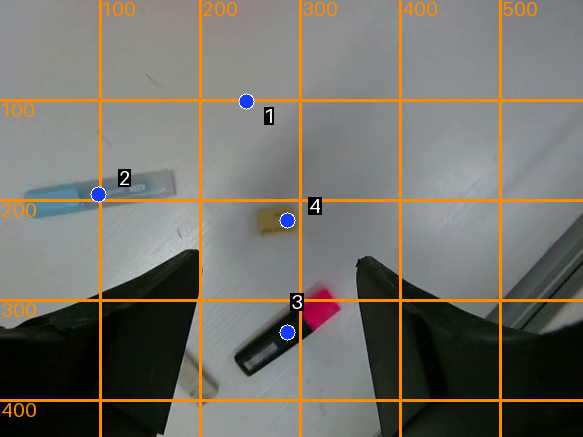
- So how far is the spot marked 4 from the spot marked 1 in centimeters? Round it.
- about 11 centimeters
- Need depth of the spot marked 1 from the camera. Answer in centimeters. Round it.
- about 31 centimeters
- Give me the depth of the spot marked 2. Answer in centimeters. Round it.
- about 29 centimeters
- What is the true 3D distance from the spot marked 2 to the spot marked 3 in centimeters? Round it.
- about 20 centimeters
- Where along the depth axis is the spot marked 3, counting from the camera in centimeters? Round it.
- about 32 centimeters
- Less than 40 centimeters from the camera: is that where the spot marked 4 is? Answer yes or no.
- yes
